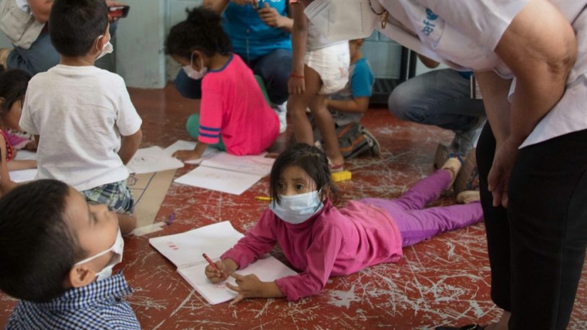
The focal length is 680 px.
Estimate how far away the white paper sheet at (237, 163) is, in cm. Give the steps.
Edges: (204, 158), (270, 171)
Actual size ~ 30.7 cm
Size in the image = sqrt((270 - 204)**2 + (171 - 158)**2) = 67 px
Depth = focal length * actual size / size in the image = 680 * 30.7 / 67 = 311.6 cm
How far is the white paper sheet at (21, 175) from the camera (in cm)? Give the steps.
Edges: (9, 176), (37, 172)
Actual size ~ 11.6 cm
Size in the image = sqrt((37 - 9)**2 + (176 - 172)**2) = 28 px
Depth = focal length * actual size / size in the image = 680 * 11.6 / 28 = 281.7 cm
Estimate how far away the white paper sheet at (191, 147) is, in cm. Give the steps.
Edges: (167, 147), (214, 155)
Actual size ~ 23.2 cm
Size in the image = sqrt((214 - 167)**2 + (155 - 147)**2) = 48 px
Depth = focal length * actual size / size in the image = 680 * 23.2 / 48 = 328.7 cm
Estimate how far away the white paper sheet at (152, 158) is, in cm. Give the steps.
Edges: (129, 171), (182, 163)
Actual size ~ 24.4 cm
Size in the image = sqrt((182 - 129)**2 + (171 - 163)**2) = 54 px
Depth = focal length * actual size / size in the image = 680 * 24.4 / 54 = 307.3 cm
